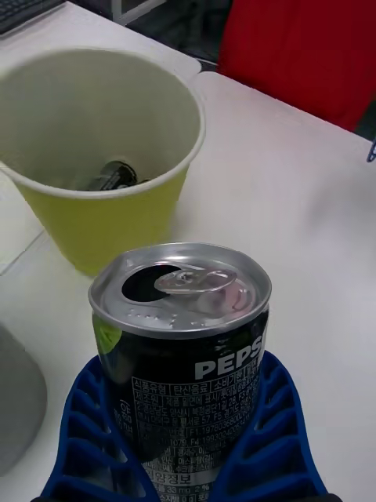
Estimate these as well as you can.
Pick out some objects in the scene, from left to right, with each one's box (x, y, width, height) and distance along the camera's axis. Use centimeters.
1. yellow paper cup: [0, 49, 204, 226], 37.4 cm
2. gray round object: [0, 325, 47, 151], 27.1 cm
3. black battery: [86, 161, 63, 30], 43.2 cm
4. red chair: [219, 0, 157, 129], 61.4 cm

